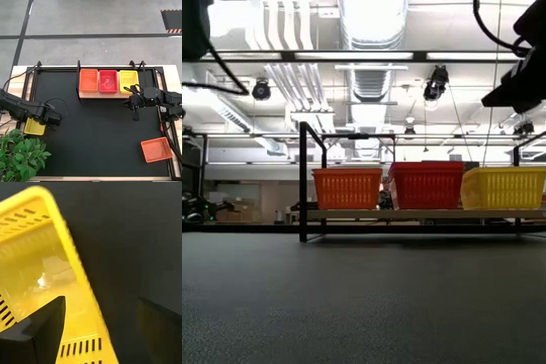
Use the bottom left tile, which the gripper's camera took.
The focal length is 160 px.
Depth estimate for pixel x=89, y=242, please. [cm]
About 15 centimetres.
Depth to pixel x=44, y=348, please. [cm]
About 7 centimetres.
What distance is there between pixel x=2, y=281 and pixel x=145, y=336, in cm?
About 15 centimetres.
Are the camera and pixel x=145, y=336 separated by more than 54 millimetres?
Yes.
